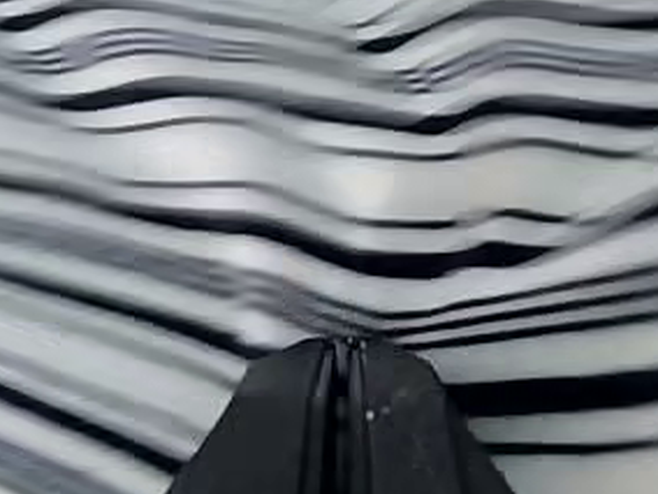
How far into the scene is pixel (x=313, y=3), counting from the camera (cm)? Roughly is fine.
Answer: The depth is 12 cm.
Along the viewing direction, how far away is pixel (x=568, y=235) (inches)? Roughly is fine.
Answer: Estimated at 4 in.
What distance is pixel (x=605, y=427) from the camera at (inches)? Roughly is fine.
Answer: Depth: 3 in.
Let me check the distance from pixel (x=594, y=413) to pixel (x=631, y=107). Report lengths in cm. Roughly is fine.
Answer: Around 4 cm.
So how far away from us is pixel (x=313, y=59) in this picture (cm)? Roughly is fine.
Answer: 12 cm from the camera.
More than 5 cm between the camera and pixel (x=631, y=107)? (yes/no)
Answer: yes
